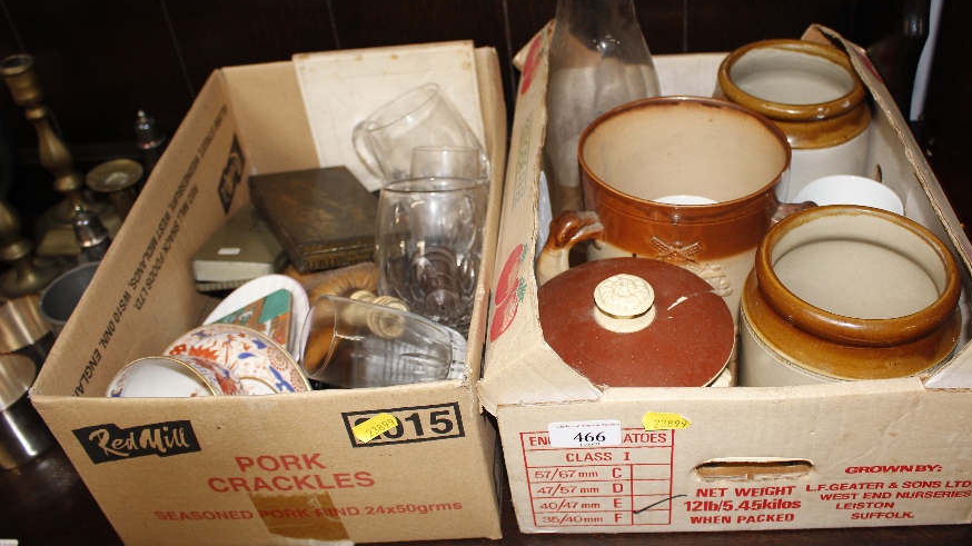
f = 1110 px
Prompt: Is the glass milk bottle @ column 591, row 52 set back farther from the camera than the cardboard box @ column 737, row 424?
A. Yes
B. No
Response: A.

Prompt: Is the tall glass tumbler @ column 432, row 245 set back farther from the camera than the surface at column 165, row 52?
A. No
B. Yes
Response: A.

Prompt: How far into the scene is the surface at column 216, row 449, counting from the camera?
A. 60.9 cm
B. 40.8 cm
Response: A.

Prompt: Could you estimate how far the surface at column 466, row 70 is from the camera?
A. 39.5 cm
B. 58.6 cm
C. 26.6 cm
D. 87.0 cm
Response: D.

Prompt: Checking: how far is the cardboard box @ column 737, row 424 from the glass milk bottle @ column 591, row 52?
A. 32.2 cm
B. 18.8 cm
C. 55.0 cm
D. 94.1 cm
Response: A.

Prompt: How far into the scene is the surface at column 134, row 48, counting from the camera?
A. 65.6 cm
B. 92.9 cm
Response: B.

